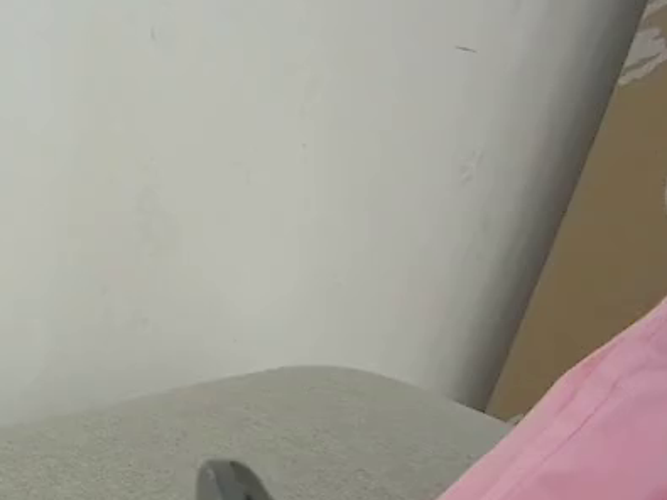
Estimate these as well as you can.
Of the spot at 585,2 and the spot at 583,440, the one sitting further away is the spot at 585,2.
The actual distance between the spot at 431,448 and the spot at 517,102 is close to 59.6cm.
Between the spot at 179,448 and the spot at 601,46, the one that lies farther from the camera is the spot at 601,46.
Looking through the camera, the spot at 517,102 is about 102.9cm away.
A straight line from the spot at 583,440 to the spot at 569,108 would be 85.3cm long.
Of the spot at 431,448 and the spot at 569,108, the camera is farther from the spot at 569,108.
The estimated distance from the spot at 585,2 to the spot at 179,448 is 80.7cm.
